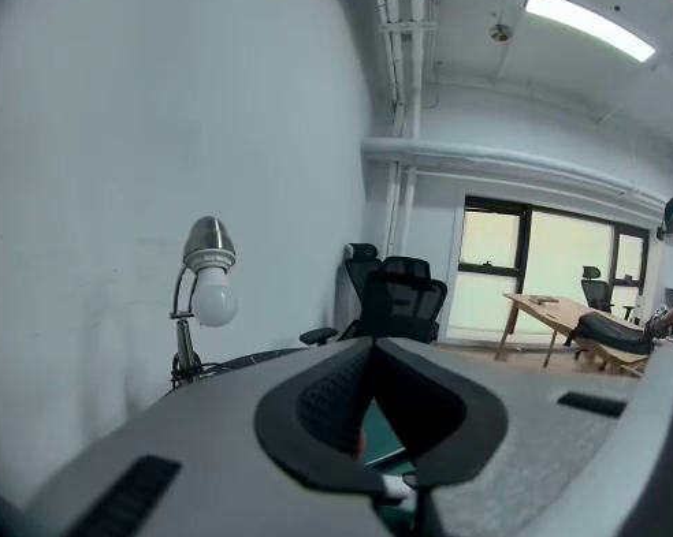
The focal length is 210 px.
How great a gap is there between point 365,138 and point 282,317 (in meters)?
1.780

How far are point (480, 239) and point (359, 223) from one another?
1541mm

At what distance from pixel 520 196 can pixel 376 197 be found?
181.9cm

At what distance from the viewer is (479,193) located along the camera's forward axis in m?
1.931

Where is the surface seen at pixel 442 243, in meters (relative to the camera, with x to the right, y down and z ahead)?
(1.197, -0.263, 2.118)

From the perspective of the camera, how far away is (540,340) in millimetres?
1964

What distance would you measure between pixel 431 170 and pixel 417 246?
35.35 inches

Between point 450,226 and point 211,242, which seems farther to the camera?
point 450,226

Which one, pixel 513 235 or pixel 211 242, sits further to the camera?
pixel 513 235

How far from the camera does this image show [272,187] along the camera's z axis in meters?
0.840

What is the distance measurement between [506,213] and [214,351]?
301.1 cm

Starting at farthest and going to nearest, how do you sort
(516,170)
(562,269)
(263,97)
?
1. (562,269)
2. (516,170)
3. (263,97)

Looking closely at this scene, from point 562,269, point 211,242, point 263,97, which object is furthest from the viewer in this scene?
point 562,269

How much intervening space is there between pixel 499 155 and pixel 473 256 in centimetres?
125.5

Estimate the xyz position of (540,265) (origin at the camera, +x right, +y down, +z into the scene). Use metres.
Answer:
(2.644, 0.055, 1.912)

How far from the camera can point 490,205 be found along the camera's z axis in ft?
6.556

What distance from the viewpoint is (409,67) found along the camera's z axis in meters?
1.311

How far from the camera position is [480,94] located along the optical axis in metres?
1.515

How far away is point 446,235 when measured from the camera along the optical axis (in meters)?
2.094

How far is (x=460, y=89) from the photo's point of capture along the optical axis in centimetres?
158.3

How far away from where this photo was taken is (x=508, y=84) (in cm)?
136.4

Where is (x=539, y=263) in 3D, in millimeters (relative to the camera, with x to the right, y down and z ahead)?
(2620, 17, 1914)

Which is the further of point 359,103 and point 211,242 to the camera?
point 359,103
